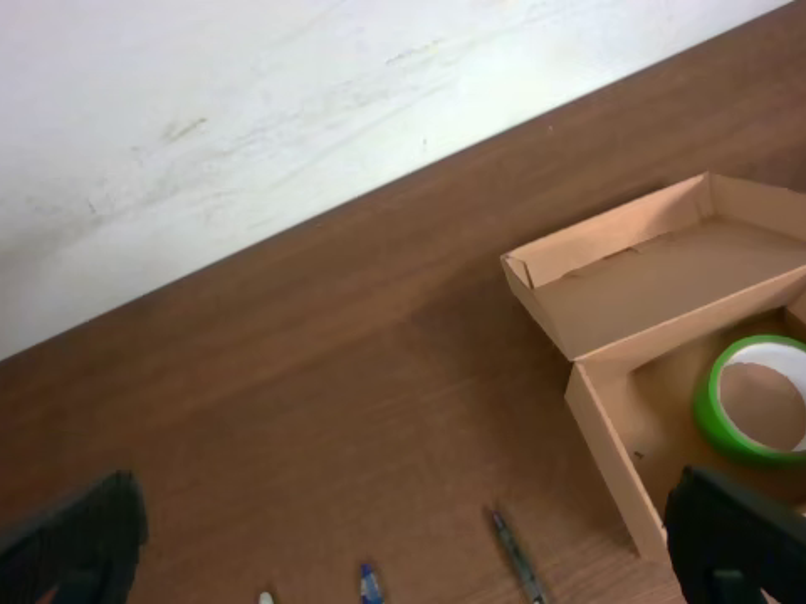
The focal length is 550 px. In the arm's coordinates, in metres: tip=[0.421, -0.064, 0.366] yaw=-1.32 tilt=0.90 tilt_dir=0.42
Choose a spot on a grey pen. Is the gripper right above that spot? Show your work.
Grey pen: at (521, 564)
Where the gripper would land: (508, 536)
Error right in the picture ≈ 0.008 m
Error up in the picture ≈ -0.020 m
Picture right, in the arm's axes = (cos(yaw), sin(yaw)) = (cos(-1.32), sin(-1.32)) = (0.248, -0.969)
Picture up, in the arm's axes = (-sin(yaw), cos(yaw)) = (0.969, 0.248)
Move = error right × picture right + error up × picture up = 0.008 × (0.248, -0.969) + (-0.020) × (0.969, 0.248) = (-0.017, -0.013) m
Target = tip + move = (0.421, -0.064) + (-0.017, -0.013) = (0.404, -0.077) m
Length of the move = √((-0.017)² + (-0.013)²) = 0.021 m
Lined up (within 0.02 m)? 0.021 ≥ 0.02, so no
